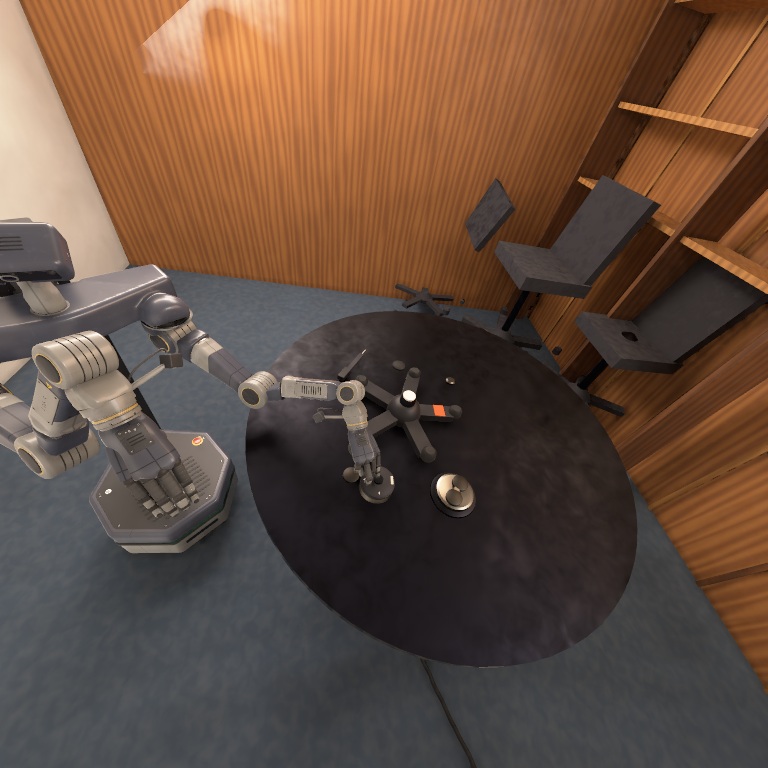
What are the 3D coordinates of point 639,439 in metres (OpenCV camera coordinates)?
(1.468, 0.319, 1.801)

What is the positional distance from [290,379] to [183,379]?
5.106 feet

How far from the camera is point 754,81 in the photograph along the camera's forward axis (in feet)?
5.464

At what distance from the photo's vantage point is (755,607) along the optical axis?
1.504 m

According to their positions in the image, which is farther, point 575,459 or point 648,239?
point 648,239

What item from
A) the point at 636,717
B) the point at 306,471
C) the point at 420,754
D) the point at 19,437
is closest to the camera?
the point at 19,437

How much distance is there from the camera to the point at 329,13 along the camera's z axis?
182.1cm

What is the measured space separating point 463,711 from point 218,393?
200.4cm

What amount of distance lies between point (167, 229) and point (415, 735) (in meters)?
3.532

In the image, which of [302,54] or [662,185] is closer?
[302,54]

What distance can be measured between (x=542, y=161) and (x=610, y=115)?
447mm

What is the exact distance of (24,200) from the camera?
1.836m

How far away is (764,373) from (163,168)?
149.67 inches

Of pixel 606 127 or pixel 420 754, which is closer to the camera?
pixel 420 754

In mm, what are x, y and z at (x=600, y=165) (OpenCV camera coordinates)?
(1646, -1661, 2383)

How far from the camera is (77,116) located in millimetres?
2076

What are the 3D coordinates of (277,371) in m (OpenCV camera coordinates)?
(-0.406, -0.048, 1.195)

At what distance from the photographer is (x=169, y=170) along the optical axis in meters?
2.320

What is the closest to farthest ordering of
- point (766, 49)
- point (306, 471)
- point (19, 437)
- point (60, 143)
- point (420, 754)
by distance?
point (19, 437), point (306, 471), point (420, 754), point (766, 49), point (60, 143)

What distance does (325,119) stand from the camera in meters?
2.163

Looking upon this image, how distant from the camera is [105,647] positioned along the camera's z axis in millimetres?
1161

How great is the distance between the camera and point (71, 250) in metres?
2.185

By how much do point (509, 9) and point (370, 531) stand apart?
2.904 m
